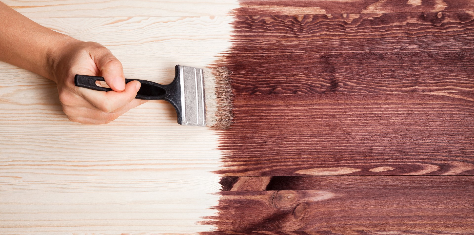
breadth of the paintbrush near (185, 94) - 3 in
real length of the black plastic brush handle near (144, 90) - 5 in
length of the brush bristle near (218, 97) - 3 in
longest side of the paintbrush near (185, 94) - 8 in
